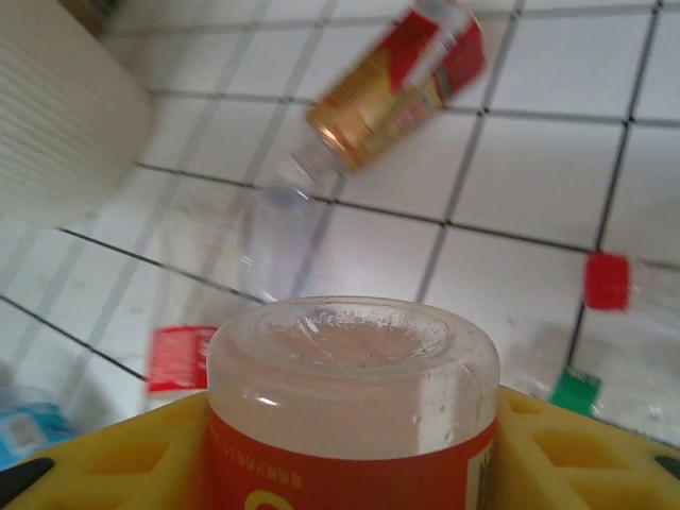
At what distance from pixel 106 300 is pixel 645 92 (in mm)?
499

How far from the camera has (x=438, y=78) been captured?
1.017ft

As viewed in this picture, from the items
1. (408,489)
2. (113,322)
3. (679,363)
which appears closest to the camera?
(408,489)

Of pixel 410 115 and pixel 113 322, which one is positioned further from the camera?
pixel 113 322

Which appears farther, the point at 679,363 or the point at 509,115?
the point at 509,115

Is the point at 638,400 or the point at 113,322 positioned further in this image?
the point at 113,322

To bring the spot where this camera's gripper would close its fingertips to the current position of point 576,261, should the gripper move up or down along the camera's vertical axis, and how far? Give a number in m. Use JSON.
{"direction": "up", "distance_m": 0.033}

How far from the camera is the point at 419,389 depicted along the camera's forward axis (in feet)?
0.205

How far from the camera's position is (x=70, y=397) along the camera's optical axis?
399 mm

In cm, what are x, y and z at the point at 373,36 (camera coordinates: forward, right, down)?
(41.2, 3.3, -22.0)

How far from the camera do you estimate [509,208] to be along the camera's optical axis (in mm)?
299

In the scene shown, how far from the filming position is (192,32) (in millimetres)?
542

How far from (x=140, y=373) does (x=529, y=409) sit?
1.232 ft

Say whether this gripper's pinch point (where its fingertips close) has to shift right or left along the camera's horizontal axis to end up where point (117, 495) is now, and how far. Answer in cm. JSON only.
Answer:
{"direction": "left", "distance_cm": 3.2}

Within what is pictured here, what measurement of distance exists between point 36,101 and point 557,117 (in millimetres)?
444

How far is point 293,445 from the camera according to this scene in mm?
61

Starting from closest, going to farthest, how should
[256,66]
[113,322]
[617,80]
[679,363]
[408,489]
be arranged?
[408,489], [679,363], [617,80], [113,322], [256,66]

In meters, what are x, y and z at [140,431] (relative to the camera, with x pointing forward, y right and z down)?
(0.072, -0.034, 0.030)

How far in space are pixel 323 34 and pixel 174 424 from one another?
0.455 m

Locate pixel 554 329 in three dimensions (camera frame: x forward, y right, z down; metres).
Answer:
(0.261, 0.134, 0.044)

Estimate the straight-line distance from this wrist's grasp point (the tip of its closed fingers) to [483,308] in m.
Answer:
0.211

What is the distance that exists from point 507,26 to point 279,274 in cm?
28.7

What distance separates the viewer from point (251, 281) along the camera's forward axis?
36.5 cm

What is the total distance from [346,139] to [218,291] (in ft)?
0.574

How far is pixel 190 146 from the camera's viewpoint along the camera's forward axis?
46.2 cm

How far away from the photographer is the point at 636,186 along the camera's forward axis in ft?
0.891

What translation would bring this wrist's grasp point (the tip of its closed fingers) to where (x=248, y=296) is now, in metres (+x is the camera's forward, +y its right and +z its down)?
(0.267, -0.081, -0.002)
